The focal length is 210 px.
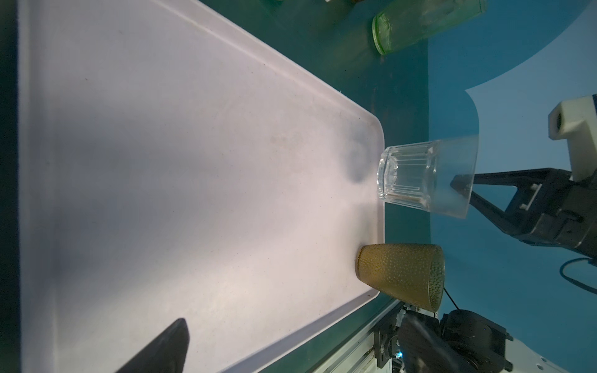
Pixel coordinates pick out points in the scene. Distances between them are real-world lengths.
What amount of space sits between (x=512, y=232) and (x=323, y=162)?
20.6 cm

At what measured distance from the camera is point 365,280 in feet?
0.99

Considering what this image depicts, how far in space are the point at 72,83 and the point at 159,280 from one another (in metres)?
0.11

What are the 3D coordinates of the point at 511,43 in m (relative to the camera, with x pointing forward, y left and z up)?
(0.498, -0.515, 0.357)

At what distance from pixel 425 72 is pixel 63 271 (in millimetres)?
753

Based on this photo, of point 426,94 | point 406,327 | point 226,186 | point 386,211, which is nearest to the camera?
point 406,327

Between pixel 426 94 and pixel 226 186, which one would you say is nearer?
pixel 226 186

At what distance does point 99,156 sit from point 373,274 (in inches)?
11.78

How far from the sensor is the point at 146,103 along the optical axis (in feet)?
0.43

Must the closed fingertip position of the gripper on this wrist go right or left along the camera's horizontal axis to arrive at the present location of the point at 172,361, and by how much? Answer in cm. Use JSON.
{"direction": "left", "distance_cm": 4.4}

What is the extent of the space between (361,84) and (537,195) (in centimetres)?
24.4

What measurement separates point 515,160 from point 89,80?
2.522 ft

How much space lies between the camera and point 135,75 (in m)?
0.13

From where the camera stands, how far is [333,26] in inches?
10.84

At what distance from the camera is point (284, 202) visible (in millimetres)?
212

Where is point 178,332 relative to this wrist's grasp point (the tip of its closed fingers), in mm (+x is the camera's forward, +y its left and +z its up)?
(-12, 45, 4)

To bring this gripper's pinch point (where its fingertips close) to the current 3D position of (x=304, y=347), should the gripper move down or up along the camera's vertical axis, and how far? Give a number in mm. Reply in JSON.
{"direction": "down", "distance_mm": 101}

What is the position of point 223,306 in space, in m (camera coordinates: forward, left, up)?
(0.169, 0.057, -0.077)

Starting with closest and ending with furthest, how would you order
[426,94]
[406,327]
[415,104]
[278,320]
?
1. [406,327]
2. [278,320]
3. [415,104]
4. [426,94]

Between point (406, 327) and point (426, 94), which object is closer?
point (406, 327)

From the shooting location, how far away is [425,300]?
23.7 cm

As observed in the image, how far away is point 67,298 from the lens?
109mm

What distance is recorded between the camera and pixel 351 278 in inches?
11.82

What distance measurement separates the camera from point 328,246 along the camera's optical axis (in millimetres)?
262

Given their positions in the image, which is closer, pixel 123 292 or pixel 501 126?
pixel 123 292

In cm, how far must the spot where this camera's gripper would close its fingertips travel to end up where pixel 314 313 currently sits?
16.7

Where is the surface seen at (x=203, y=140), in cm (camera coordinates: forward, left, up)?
(15.7, 6.8, 4.5)
